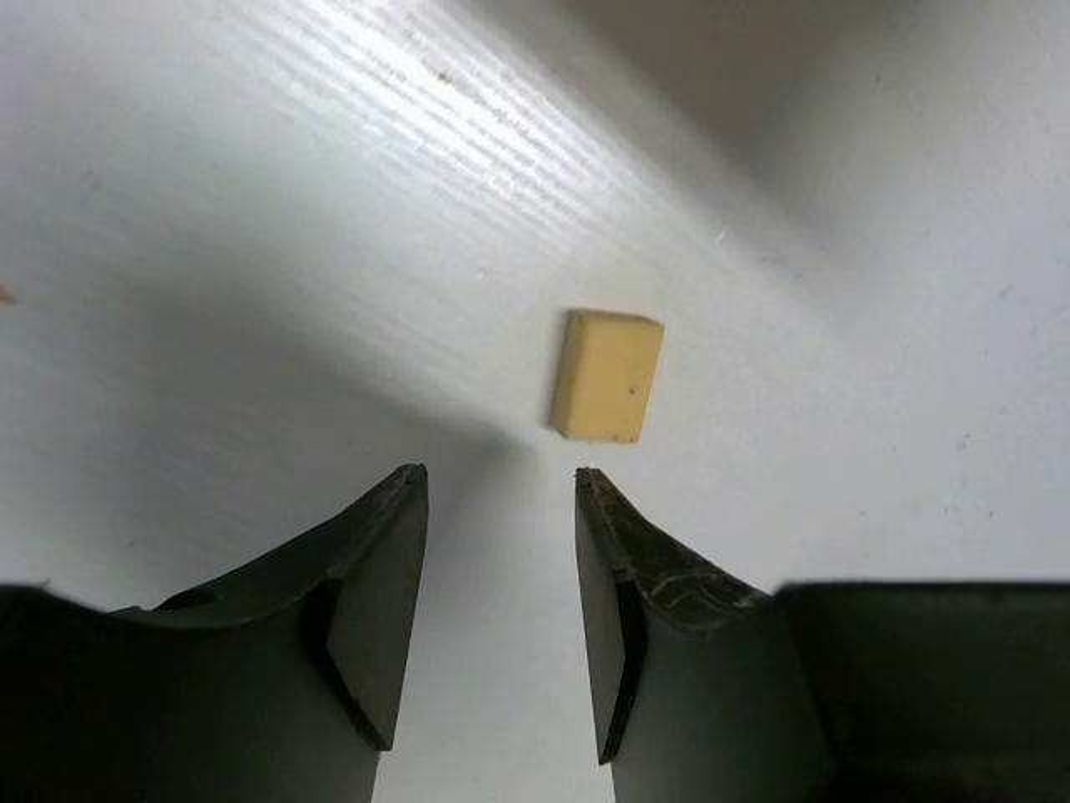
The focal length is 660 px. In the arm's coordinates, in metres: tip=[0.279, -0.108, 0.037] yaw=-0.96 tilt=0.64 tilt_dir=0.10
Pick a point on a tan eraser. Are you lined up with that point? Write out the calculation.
Tan eraser: at (611, 347)
Spot straight below the gripper: (468, 440)
Offset right in the picture ~ 0.035 m
Offset up in the picture ~ 0.026 m
Picture right, in the arm's axes = (cos(yaw), sin(yaw)) = (cos(-0.96), sin(-0.96)) = (0.574, -0.819)
Picture up, in the arm's axes = (-sin(yaw), cos(yaw)) = (0.819, 0.574)
Move = offset right * picture right + offset up * picture up = 0.035 * (0.574, -0.819) + 0.026 * (0.819, 0.574) = (0.041, -0.014) m
Target = tip + move = (0.279, -0.108) + (0.041, -0.014) = (0.320, -0.122) m
Length of the move = sqrt(0.041**2 + (-0.014)**2) = 0.043 m
Lined up (within 0.02 m)? 0.043 >= 0.02, so no
